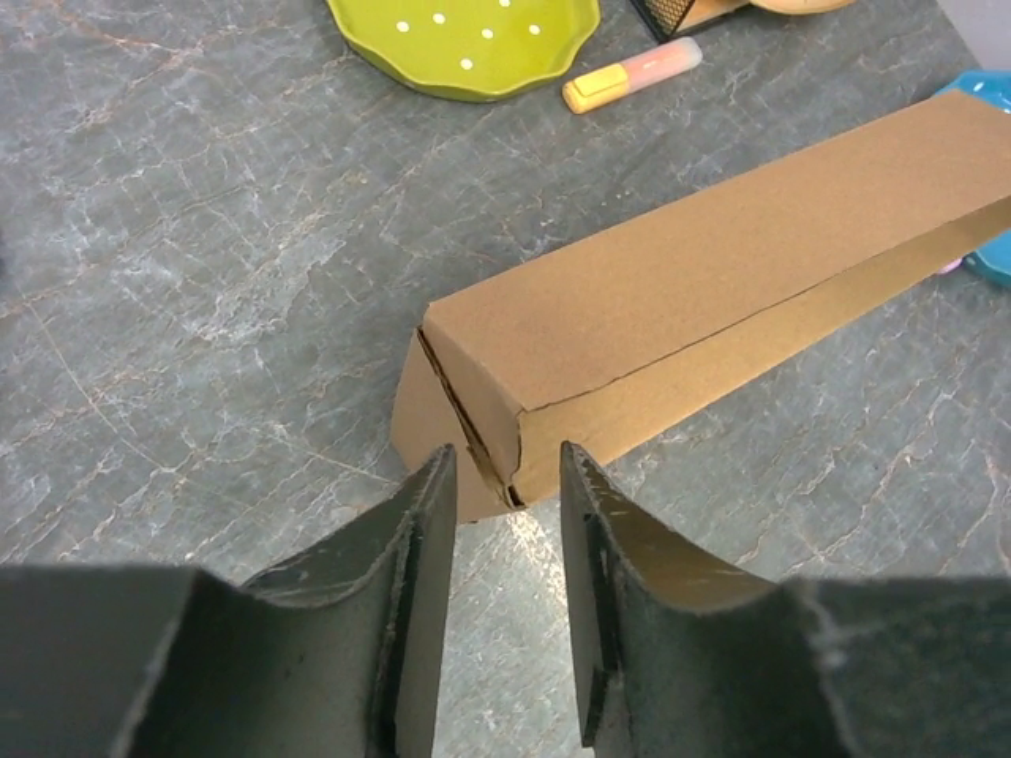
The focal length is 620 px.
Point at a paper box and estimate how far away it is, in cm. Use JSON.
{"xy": [695, 300], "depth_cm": 19.3}
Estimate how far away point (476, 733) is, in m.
0.33
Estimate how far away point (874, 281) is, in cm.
21.8
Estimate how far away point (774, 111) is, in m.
0.47
